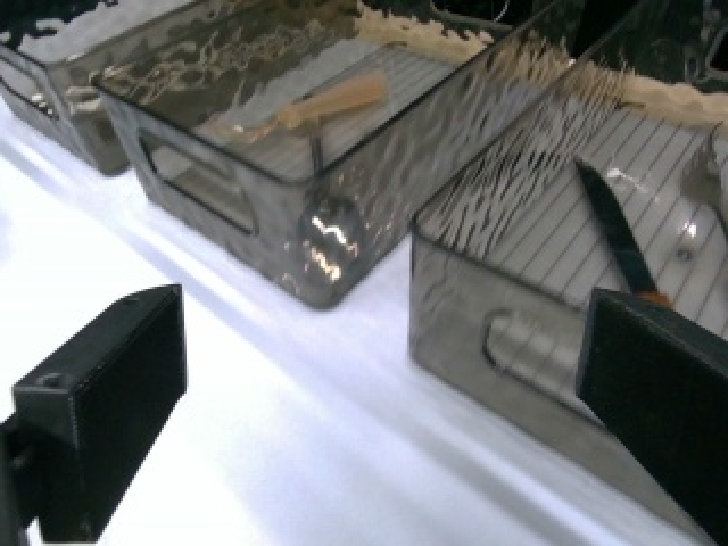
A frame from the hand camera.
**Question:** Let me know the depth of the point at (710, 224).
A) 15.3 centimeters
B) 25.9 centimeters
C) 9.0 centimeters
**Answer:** B)

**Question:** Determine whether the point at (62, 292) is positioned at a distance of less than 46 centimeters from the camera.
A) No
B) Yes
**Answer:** B)

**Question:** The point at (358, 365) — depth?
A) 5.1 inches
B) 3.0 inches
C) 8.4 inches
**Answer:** C)

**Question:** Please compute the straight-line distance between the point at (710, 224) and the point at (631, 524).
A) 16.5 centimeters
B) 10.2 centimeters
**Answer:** A)

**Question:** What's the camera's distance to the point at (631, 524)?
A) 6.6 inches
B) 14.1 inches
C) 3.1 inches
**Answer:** A)

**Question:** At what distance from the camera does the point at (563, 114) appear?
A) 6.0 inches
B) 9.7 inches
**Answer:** B)

